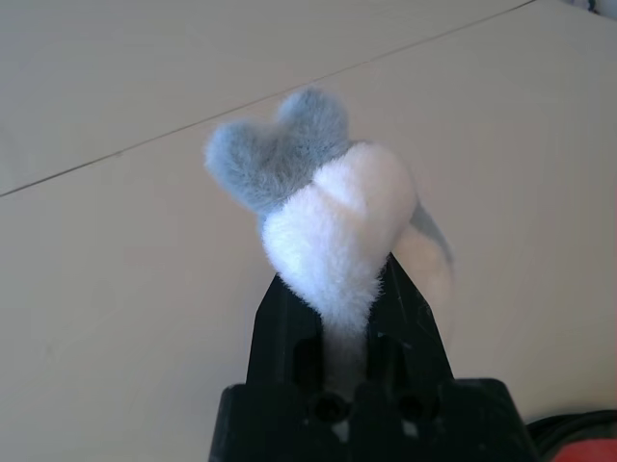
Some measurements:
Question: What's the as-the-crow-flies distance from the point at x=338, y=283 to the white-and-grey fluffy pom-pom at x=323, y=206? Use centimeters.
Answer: 1.9 centimeters.

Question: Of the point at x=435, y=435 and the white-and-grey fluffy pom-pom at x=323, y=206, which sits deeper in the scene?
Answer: The white-and-grey fluffy pom-pom at x=323, y=206.

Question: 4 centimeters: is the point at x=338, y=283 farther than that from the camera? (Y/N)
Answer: Y.

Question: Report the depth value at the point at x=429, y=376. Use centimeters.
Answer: 7.3 centimeters.

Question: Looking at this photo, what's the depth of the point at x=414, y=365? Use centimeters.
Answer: 7.5 centimeters.

